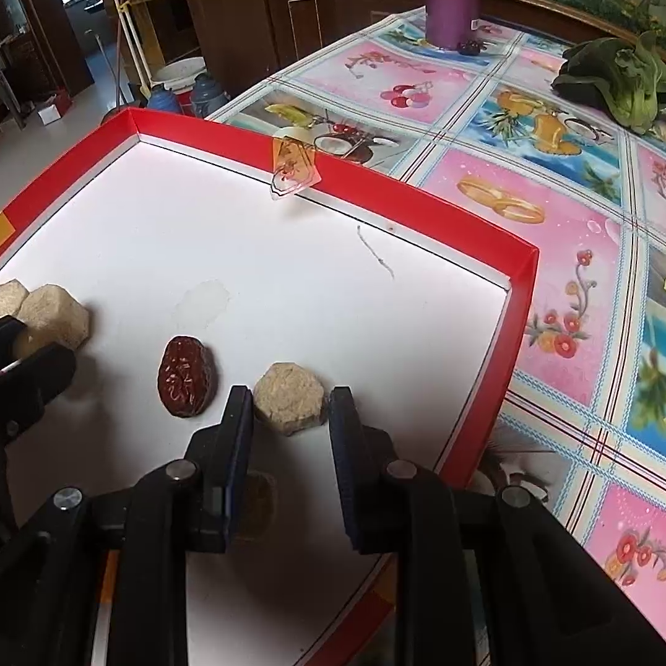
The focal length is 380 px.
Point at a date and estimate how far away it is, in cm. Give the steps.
Pixel: (183, 385)
Edge pixels: (187, 336), (187, 418)
Size in pixels = 418 − 336 = 82 px
Real size ≈ 2.8 cm
Depth = focal length × real size ÷ size in pixels = 380 × 2.8 ÷ 82 = 13.0 cm
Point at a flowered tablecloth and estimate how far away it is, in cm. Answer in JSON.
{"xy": [573, 252], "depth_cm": 15.2}
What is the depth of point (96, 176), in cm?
21.9
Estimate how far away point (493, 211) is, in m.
0.175
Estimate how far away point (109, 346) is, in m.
0.146
